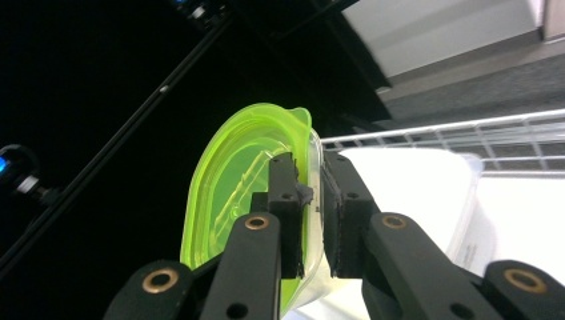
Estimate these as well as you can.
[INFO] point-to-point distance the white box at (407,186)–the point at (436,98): 5.2 feet.
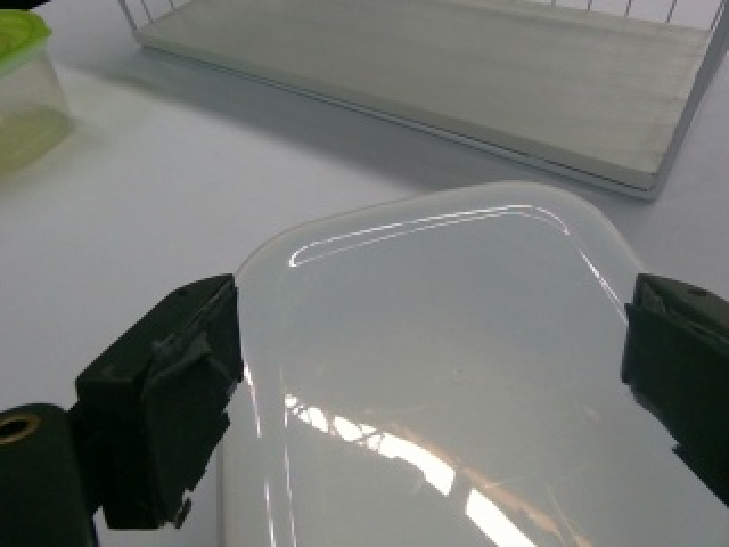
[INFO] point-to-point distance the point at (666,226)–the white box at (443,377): 0.4 feet.
